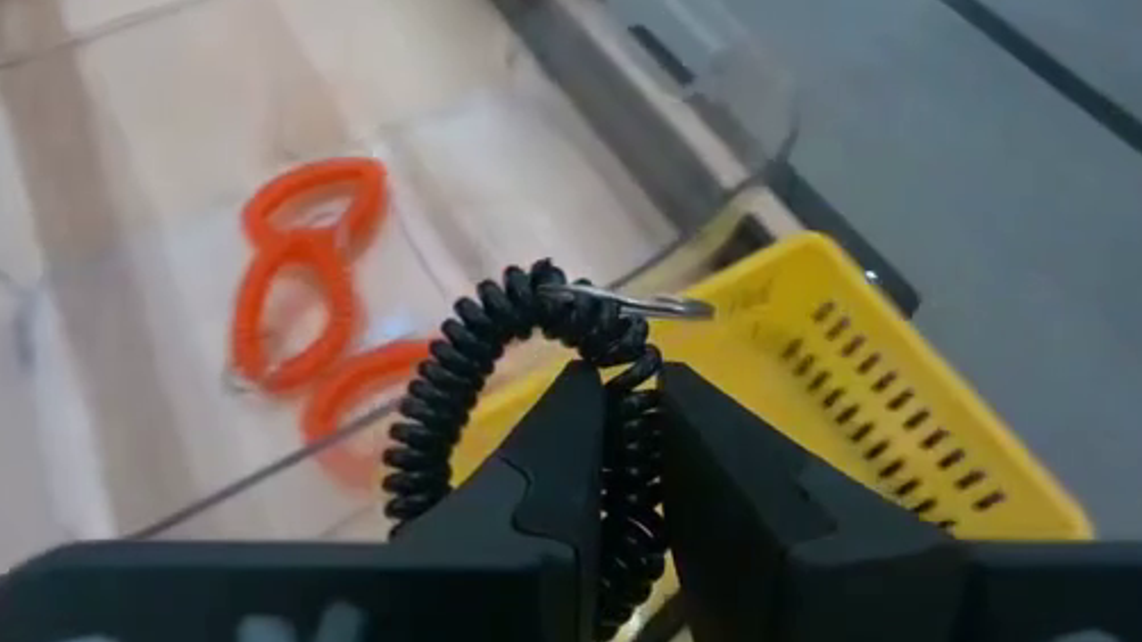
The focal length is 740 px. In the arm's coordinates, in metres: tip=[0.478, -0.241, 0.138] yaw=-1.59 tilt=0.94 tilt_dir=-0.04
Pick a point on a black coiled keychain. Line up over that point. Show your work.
Black coiled keychain: pixel (453, 383)
Where the gripper would land: (571, 576)
Gap right in the picture ≈ -0.027 m
Gap up in the picture ≈ 0.002 m
Picture right, in the arm's axes = (cos(yaw), sin(yaw)) = (cos(-1.59), sin(-1.59)) = (-0.019, -1.000)
Picture up, in the arm's axes = (-sin(yaw), cos(yaw)) = (1.000, -0.019)
Move = gap right × picture right + gap up × picture up = -0.027 × (-0.019, -1.000) + 0.002 × (1.000, -0.019) = (0.003, 0.027) m
New position = tip + move = (0.478, -0.241) + (0.003, 0.027) = (0.481, -0.214) m
Length of the move = √(0.003² + 0.027²) = 0.027 m
Already lined up (within 0.02 m)? 0.027 ≥ 0.02, so no
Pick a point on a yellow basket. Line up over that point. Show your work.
Yellow basket: pixel (897, 394)
Where the gripper would land: (571, 576)
Gap right in the picture ≈ 0.095 m
Gap up in the picture ≈ 0.044 m
Picture right, in the arm's axes = (cos(yaw), sin(yaw)) = (cos(-1.59), sin(-1.59)) = (-0.019, -1.000)
Picture up, in the arm's axes = (-sin(yaw), cos(yaw)) = (1.000, -0.019)
Move = gap right × picture right + gap up × picture up = 0.095 × (-0.019, -1.000) + 0.044 × (1.000, -0.019) = (0.042, -0.096) m
New position = tip + move = (0.478, -0.241) + (0.042, -0.096) = (0.520, -0.337) m
Length of the move = √(0.042² + (-0.096)²) = 0.105 m
Already lined up (within 0.02 m)? 0.105 ≥ 0.02, so no
